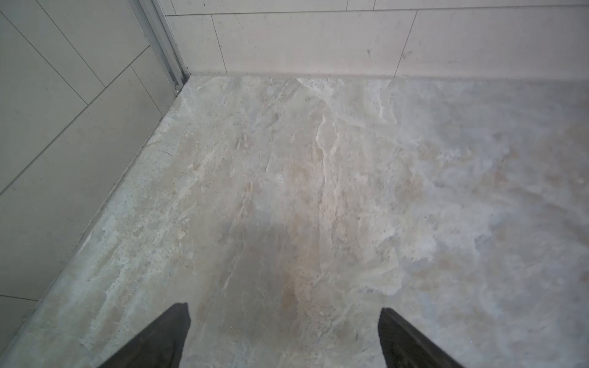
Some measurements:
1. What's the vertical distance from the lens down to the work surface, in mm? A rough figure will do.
about 199 mm
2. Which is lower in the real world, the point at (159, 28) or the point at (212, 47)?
the point at (212, 47)
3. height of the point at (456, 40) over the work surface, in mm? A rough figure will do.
about 33 mm
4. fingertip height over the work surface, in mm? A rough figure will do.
about 92 mm
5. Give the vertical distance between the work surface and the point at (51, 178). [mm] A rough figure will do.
about 25 mm
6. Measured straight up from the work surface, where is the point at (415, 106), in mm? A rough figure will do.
about 0 mm
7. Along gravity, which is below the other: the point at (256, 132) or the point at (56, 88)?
the point at (256, 132)
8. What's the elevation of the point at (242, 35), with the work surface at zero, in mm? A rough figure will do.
about 43 mm
